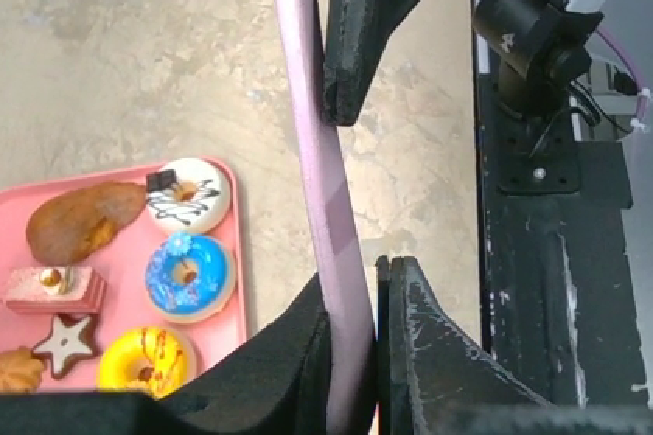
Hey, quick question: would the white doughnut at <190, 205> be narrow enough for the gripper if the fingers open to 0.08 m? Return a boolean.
True
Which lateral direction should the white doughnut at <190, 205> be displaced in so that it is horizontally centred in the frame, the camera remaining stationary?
Right.
